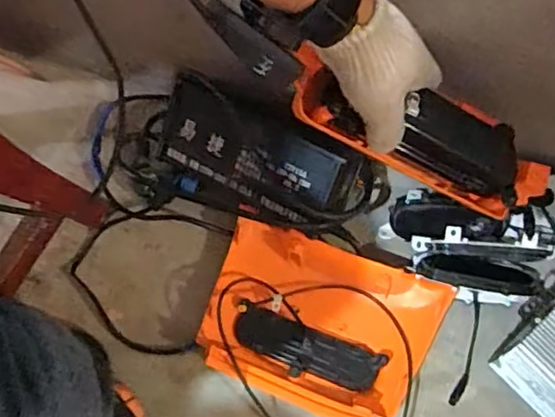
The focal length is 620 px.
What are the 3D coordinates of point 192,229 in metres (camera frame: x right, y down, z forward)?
(-0.098, 0.025, 0.732)

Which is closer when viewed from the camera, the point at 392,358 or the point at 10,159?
the point at 10,159

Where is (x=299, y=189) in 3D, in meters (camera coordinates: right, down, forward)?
(0.023, -0.019, 0.643)

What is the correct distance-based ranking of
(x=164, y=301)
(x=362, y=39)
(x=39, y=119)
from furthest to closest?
(x=39, y=119) → (x=164, y=301) → (x=362, y=39)

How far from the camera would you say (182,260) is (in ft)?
2.375

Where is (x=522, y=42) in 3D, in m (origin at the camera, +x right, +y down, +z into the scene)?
(0.213, -0.144, 0.532)

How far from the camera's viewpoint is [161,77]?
0.775 meters

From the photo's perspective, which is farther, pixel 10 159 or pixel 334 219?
pixel 334 219

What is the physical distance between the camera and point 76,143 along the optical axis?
0.784m

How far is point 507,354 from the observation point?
1.914 ft

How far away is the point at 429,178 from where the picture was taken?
1.885ft

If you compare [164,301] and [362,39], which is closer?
[362,39]

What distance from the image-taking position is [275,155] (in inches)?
25.62

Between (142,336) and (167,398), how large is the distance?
7.3cm

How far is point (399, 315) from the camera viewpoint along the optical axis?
657 mm

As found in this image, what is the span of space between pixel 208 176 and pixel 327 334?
8.49 inches

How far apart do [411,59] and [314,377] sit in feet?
1.122

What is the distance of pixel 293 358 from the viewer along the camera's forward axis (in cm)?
64.6

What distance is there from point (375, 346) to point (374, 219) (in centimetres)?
15.6

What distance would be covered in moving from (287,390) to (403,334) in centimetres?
13.8

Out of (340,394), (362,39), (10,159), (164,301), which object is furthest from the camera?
(164,301)

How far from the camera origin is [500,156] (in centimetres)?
53.3

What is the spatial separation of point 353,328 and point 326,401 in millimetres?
90
